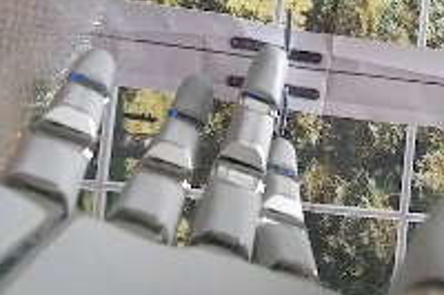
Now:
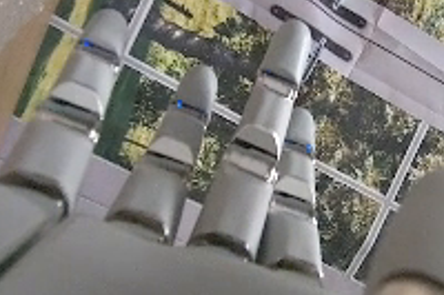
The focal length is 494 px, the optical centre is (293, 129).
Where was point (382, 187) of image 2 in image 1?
[392, 203]
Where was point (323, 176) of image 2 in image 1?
[330, 216]
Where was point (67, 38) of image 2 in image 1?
hidden
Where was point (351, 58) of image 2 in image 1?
[319, 95]
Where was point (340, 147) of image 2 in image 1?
[339, 183]
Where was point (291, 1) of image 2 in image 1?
[243, 65]
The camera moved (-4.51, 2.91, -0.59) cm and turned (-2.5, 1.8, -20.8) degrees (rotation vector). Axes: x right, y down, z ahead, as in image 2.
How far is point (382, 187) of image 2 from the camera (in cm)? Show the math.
Match in image 1: (392, 203)
Lens distortion: small, but non-square pixels can throw off triangulation
Depth ≈ 67.8 cm
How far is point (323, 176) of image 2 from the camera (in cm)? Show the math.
Match in image 1: (330, 216)
Lens distortion: small, but non-square pixels can throw off triangulation
Depth ≈ 66.4 cm
